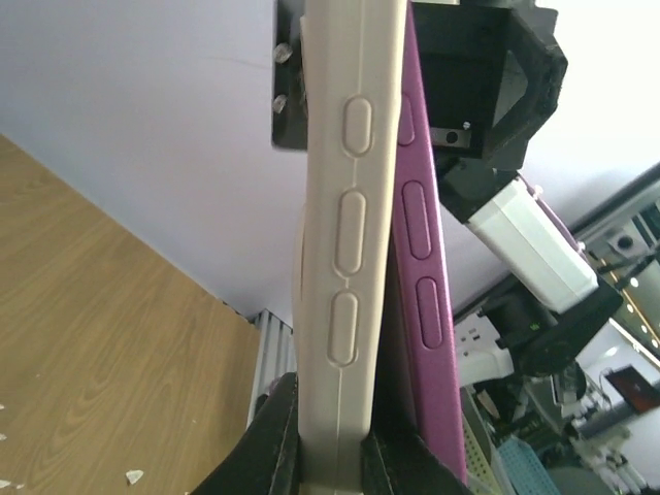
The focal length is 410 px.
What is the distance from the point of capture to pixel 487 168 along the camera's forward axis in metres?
0.30

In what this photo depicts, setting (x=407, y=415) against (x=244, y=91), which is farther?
(x=244, y=91)

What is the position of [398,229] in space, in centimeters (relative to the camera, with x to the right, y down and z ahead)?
(1.1, -0.4, 6.5)

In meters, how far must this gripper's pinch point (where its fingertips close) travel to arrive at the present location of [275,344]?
0.66

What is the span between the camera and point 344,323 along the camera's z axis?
0.190 feet

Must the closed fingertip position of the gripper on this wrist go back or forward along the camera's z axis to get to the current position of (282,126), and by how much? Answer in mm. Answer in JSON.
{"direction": "forward", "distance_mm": 86}

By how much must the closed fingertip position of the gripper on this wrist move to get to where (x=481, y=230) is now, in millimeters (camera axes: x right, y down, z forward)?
(132, -53, 256)

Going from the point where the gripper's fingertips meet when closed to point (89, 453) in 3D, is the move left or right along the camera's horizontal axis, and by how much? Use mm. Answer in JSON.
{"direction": "left", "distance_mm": 222}

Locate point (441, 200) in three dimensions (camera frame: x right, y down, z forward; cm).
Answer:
(8.9, -4.0, 31.8)

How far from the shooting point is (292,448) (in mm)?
61

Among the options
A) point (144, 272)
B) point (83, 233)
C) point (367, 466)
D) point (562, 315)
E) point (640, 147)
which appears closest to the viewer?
point (367, 466)

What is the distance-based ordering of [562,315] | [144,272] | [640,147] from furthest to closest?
[640,147] > [144,272] > [562,315]

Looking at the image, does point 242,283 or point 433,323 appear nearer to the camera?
point 433,323

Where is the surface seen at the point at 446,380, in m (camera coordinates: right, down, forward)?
(0.019, 0.021, 0.065)

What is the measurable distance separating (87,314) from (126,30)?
38.9 cm

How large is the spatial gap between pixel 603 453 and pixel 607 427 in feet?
0.65

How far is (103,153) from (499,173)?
22.80 inches

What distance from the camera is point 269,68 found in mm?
591

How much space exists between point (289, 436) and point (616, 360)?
4.26 meters

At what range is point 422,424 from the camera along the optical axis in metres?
0.07

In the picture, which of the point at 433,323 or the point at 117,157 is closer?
the point at 433,323

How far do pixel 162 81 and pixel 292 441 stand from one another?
0.64 meters

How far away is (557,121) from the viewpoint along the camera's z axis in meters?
0.64

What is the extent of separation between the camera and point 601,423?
10.035 feet

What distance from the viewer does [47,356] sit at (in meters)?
0.40

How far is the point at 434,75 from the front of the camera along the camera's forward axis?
0.20m

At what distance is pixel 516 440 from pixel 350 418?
159.9 cm
